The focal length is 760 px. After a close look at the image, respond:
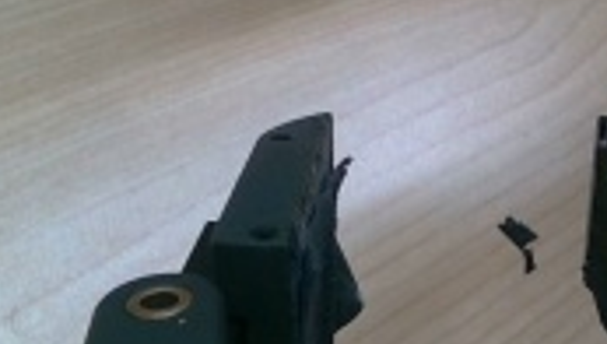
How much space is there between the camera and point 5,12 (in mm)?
184

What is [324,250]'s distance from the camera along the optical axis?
0.091m

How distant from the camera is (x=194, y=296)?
2.99 inches

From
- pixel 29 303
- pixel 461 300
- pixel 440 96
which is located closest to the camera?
pixel 29 303

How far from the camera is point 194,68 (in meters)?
0.190

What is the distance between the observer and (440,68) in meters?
0.208

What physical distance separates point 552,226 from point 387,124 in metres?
0.052

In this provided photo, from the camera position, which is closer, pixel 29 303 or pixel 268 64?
pixel 29 303

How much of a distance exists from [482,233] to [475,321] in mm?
23

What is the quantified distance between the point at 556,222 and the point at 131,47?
0.117 m

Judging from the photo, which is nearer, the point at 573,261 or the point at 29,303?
the point at 29,303

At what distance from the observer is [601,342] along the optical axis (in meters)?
0.187

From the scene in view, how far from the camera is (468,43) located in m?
0.214

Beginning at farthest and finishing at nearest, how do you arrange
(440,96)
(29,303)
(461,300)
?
(440,96)
(461,300)
(29,303)

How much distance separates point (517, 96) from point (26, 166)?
128mm

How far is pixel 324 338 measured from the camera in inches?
3.51

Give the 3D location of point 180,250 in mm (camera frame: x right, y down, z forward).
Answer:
(-26, 17, 171)

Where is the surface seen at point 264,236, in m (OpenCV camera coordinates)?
(-0.004, 0.007, 0.079)

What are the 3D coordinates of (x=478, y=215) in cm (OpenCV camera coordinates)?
(4.5, 1.1, 19.3)

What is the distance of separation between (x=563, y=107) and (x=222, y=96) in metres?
0.098

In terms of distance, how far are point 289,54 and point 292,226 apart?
0.408 feet

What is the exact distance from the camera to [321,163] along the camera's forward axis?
97mm
